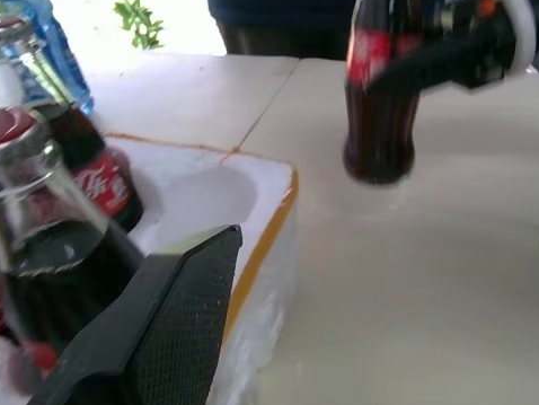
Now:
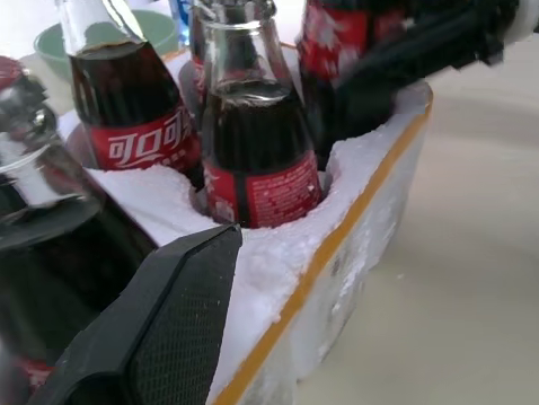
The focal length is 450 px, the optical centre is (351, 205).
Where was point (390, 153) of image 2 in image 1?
[252, 255]
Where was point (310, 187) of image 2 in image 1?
hidden
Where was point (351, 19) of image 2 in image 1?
moved
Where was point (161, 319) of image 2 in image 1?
on the gripper
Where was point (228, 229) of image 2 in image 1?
on the gripper
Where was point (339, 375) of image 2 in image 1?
out of view
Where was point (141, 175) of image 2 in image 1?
out of view
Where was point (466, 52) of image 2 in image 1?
moved
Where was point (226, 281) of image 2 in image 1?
on the gripper
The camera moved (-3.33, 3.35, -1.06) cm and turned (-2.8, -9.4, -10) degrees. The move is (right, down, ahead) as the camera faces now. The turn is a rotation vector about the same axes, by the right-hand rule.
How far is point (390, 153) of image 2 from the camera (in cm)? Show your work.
Same point in image 1: (252, 255)
Lens distortion: small
Without the rotation = (252, 255) rotated by (2.8, 9.4, 10) degrees = (322, 221)
Disparity in x = 322 − 390 = -68 px
Pixels from centre = 322 − 351 = -29 px
Depth = (focal length × move right − pixels from centre × move ahead) ÷ disparity = (450 × (-3.33) − (-29) × (-1.06)) ÷ (-68) = (-1498.5 − 30.74) ÷ (-68) = -1529.24 ÷ (-68) = 22.5 cm
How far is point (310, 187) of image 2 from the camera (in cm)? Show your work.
Same point in image 1: hidden, so can't triangulate
Depth by eye ≈ 20.0 cm
